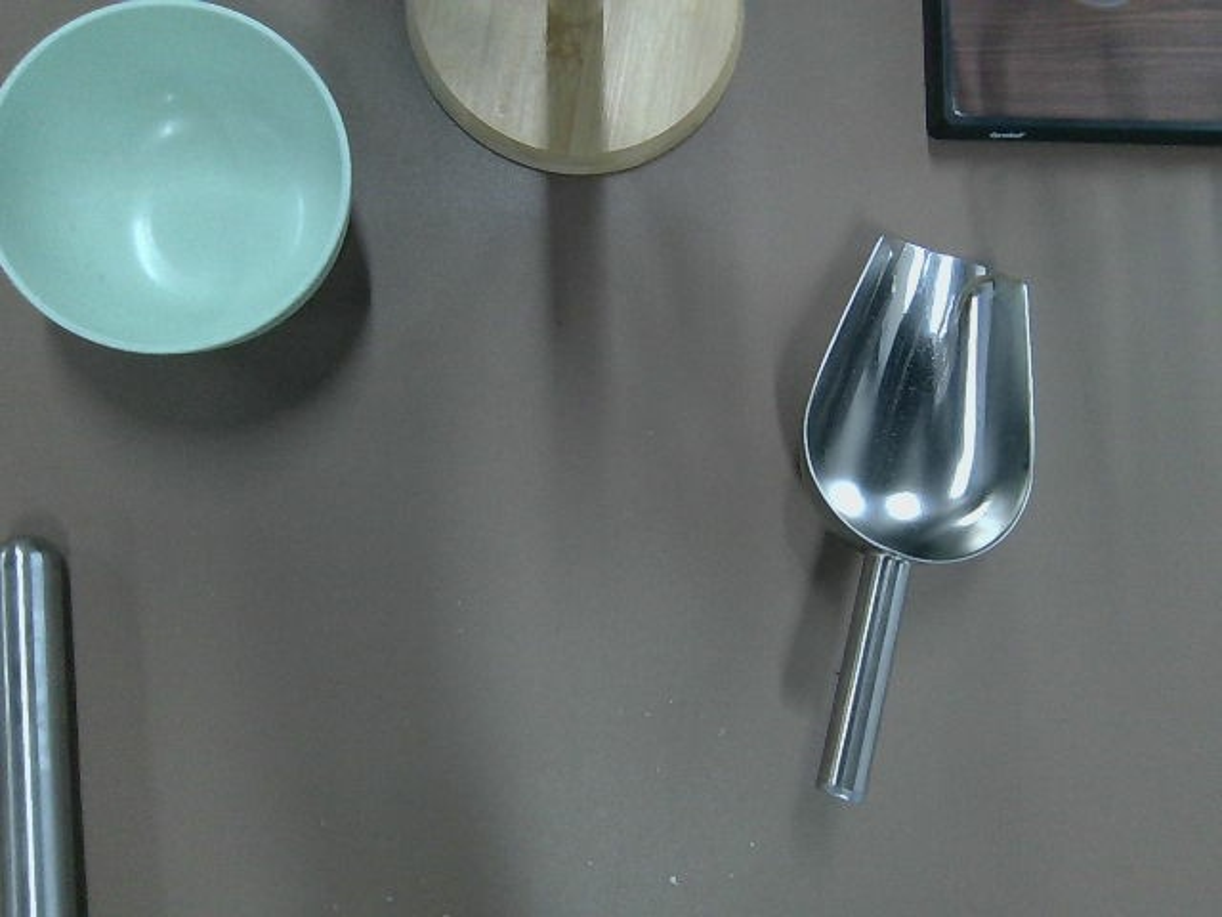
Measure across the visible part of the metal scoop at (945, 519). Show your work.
Real size ≈ 7.4 cm
Endpoints: (831, 519), (1016, 519)
Size in the image = 1016 - 831 = 185 px
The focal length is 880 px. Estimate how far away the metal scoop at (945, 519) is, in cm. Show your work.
Distance from the camera = focal length · real size / size in the image = 880 · 7.4 / 185 = 35.2 cm
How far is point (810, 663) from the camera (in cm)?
38.7
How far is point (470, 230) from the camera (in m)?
0.39
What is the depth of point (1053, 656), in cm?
39.5
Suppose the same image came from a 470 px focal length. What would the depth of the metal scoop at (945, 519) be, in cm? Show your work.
Distance from the camera = focal length · real size / size in the image = 470 · 7.4 / 185 = 18.8 cm
